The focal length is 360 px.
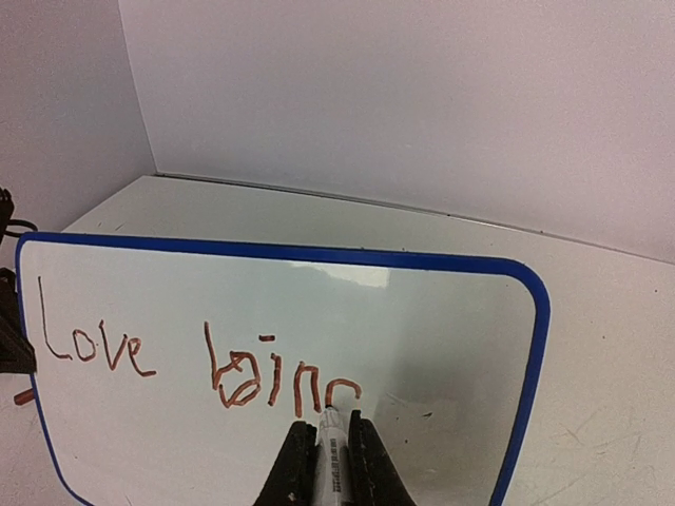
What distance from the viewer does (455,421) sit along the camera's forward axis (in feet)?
0.411

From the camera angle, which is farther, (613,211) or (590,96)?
(613,211)

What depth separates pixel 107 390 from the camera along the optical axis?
0.167m

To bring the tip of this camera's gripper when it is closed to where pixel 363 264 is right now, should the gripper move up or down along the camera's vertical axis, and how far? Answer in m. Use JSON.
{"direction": "up", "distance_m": 0.047}

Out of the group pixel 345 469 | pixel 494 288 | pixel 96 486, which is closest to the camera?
pixel 345 469

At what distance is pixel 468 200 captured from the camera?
21.44 inches

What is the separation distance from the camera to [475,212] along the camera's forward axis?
0.552m

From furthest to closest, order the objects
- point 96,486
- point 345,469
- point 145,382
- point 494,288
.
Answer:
point 96,486 → point 145,382 → point 494,288 → point 345,469

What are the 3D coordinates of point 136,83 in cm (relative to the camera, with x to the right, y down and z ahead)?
(-45.1, -39.7, 70.6)

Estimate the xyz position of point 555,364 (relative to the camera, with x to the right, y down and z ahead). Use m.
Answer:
(0.224, 0.110, 0.302)

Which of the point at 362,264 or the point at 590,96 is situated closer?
the point at 362,264

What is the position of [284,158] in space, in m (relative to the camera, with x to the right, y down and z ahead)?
(-0.084, -0.176, 0.657)

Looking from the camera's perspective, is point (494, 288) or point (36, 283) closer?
point (494, 288)

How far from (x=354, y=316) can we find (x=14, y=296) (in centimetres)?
27.6

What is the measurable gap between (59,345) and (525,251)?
51.6 centimetres

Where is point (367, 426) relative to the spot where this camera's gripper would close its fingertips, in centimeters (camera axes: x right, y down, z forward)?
(0.7, -0.8, -1.0)

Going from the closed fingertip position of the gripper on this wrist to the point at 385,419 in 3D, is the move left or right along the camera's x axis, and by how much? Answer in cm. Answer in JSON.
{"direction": "right", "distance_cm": 2.0}

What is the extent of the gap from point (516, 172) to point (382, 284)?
18.00 inches

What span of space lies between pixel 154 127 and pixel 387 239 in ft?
2.064

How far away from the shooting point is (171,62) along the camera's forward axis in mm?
633

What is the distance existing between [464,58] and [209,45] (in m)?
0.450

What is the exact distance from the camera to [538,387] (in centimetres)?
28.5

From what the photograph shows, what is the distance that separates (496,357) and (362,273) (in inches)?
2.34

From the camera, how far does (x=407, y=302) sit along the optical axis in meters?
0.127

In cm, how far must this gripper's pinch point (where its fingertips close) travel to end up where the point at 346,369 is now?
4.1

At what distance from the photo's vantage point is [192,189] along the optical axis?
0.686 meters

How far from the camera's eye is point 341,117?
56.0 centimetres
